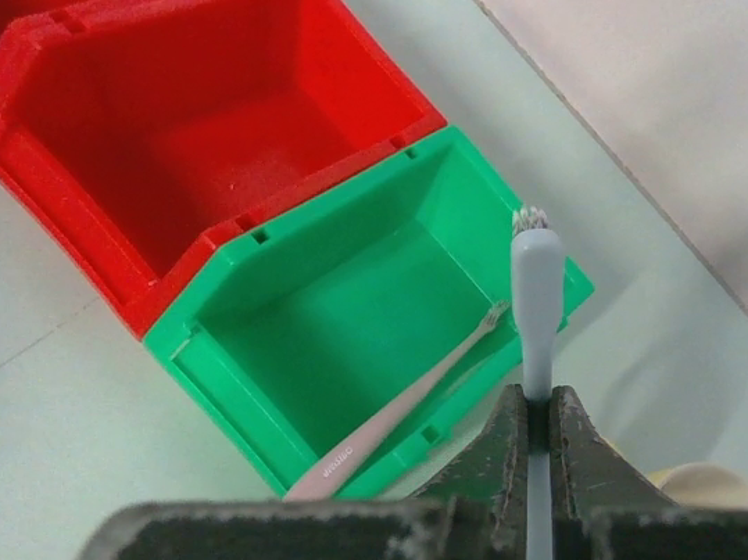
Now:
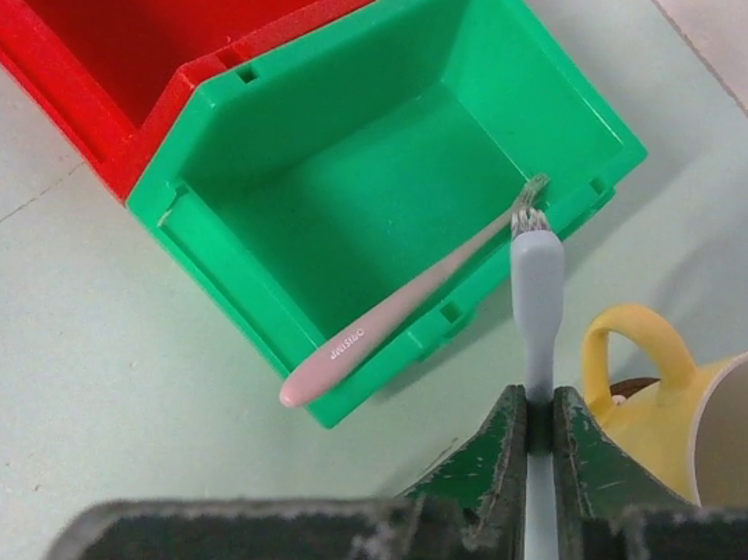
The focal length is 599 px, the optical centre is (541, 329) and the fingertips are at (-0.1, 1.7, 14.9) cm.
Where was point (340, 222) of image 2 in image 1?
[327, 346]
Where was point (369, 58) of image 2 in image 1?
[359, 212]
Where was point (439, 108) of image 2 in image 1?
[413, 240]
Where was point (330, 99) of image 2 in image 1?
[324, 244]
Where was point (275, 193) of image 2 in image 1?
[269, 321]
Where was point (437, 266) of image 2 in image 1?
[415, 385]
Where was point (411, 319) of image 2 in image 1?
[394, 439]
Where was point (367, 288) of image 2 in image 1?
[352, 407]
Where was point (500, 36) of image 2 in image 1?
[466, 185]
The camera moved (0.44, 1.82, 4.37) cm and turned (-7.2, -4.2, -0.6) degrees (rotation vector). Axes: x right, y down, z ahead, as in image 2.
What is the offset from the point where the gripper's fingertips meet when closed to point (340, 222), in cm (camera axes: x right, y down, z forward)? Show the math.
Match in image 1: (327, 346)
Lens distortion: small
Without the rotation = (327, 346) rotated by (7.2, 4.2, 0.6) degrees = (375, 269)
Parallax in y = 269 - 222 = 47 px
Pixels from centre = 269 - 329 = -60 px
Depth = (focal length × move down - pixels from centre × move ahead) / parallax = (599 × 1.82 - (-60) × 4.37) / 47 = (1090.18 - (-262.2)) / 47 = 1352.38 / 47 = 28.8 cm
Right of the camera = (x - centre x) × depth / focal length = (340 - 541) × 28.8 / 599 = -9.7 cm
Down from the camera = (y - centre y) × depth / focal length = (222 - 329) × 28.8 / 599 = -5.1 cm
From the fingertips = (right, down, depth) - fingertips = (-9.7, -5.1, 28.8) - (-0.1, 1.7, 14.9) = (-9.6, -6.8, 13.9) cm
Between the fingers? no
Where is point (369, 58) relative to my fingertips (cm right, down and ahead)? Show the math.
Match in image 1: (359, 212)
Lens distortion: small
Without the rotation = (359, 212) rotated by (7.2, 4.2, 0.6) degrees = (403, 133)
Parallax in y = 133 - 58 = 75 px
Pixels from centre = 133 - 329 = -196 px
Depth = (focal length × move down - pixels from centre × move ahead) / parallax = (599 × 1.82 - (-196) × 4.37) / 75 = (1090.18 - (-856.52)) / 75 = 1946.7 / 75 = 26.0 cm
Right of the camera = (x - centre x) × depth / focal length = (369 - 541) × 26.0 / 599 = -7.5 cm
Down from the camera = (y - centre y) × depth / focal length = (58 - 329) × 26.0 / 599 = -11.8 cm
From the fingertips = (right, down, depth) - fingertips = (-7.5, -11.8, 26.0) - (-0.1, 1.7, 14.9) = (-7.4, -13.5, 11.1) cm
Between the fingers? no
